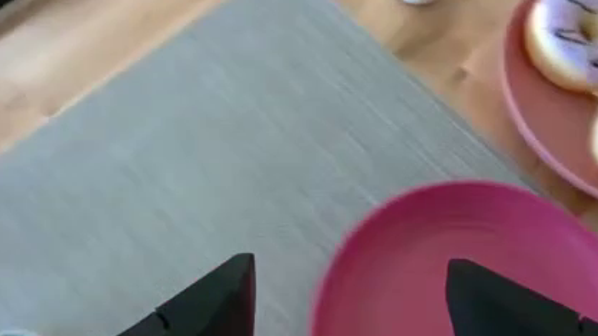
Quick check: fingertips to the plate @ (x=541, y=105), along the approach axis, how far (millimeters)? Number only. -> 230
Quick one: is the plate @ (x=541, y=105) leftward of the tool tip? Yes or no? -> no
